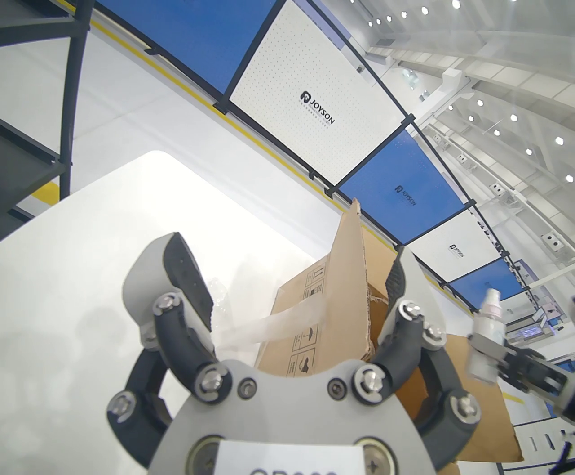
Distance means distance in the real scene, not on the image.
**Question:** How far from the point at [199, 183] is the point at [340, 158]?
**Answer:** approx. 217.2 cm

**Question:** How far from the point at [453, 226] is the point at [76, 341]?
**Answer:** approx. 371.9 cm

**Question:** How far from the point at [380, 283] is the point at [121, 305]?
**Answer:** approx. 44.3 cm

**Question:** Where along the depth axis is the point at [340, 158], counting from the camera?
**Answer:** approx. 239.2 cm

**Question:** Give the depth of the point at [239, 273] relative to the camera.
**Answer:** approx. 43.7 cm

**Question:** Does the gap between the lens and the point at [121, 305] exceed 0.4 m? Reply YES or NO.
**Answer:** NO

